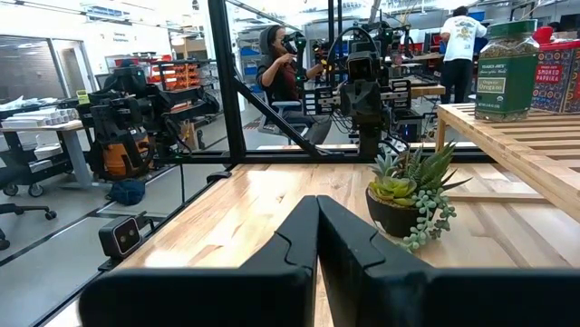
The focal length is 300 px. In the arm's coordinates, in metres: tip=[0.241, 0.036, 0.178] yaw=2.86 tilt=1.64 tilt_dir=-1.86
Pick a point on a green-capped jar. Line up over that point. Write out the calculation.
Green-capped jar: at (508, 55)
Spot straight below the gripper: below the picture
Error right in the picture ≈ 0.231 m
Error up in the picture ≈ 0.231 m
Picture right, in the arm's axes = (cos(yaw), sin(yaw)) = (cos(2.86), sin(2.86)) = (-0.961, 0.278)
Picture up, in the arm's axes = (-sin(yaw), cos(yaw)) = (-0.278, -0.961)
Move = error right * picture right + error up * picture up = 0.231 * (-0.961, 0.278) + 0.231 * (-0.278, -0.961) = (-0.286, -0.158) m
Goal = tip + move = (0.241, 0.036) + (-0.286, -0.158) = (-0.045, -0.122) m
Length of the move = sqrt((-0.286)^2 + (-0.158)^2) = 0.327 m
Lined up to begin with (within 0.02 m)? 0.327 >= 0.02, so no
